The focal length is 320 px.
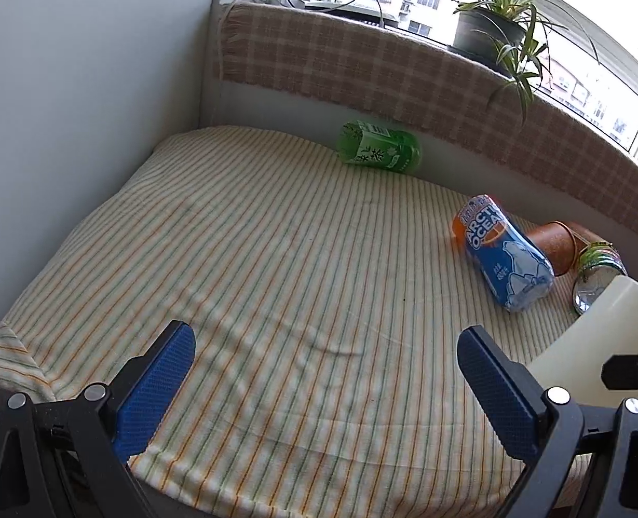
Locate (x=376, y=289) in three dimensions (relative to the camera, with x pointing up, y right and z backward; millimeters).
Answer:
(-26, 48, -268)

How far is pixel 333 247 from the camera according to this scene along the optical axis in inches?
11.43

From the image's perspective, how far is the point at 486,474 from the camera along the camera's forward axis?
0.157 meters

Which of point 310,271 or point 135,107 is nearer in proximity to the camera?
point 310,271

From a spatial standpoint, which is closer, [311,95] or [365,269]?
[365,269]

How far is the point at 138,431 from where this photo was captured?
0.066 meters

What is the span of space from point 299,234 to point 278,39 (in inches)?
12.48

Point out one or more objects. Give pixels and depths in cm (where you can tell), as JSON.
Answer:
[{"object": "blue Arctic Ocean can", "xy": [504, 253], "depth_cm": 26.8}, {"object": "potted plant", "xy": [493, 27], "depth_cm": 39.3}, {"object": "glass jar", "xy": [600, 271]}, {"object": "green bottle", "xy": [379, 148], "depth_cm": 39.9}]

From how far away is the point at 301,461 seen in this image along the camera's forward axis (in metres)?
0.154

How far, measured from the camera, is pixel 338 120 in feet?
1.505

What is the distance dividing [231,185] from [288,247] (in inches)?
4.16

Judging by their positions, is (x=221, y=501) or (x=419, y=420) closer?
(x=221, y=501)

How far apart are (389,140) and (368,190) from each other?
0.085 m

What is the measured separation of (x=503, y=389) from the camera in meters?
0.073

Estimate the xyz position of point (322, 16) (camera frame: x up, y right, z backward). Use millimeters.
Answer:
(345, 4, -360)

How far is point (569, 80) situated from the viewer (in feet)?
2.837

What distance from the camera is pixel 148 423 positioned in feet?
0.234

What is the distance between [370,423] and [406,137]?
37.4 centimetres
